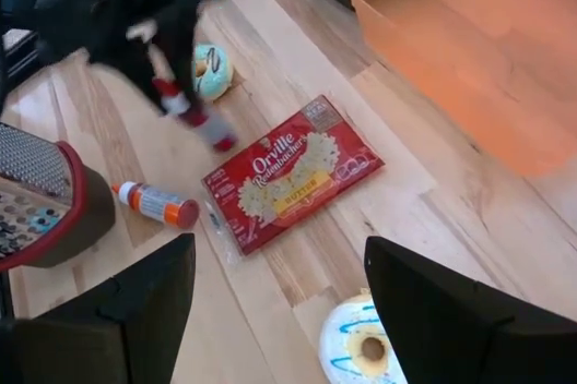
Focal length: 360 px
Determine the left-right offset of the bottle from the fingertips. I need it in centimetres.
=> left 6.4
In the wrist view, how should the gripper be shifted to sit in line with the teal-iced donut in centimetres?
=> left 5.3 / up 4.0
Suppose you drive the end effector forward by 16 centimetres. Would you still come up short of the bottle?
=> Yes.
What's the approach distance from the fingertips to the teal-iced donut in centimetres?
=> 35.7
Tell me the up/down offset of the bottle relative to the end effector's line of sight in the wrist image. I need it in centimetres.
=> up 0.3
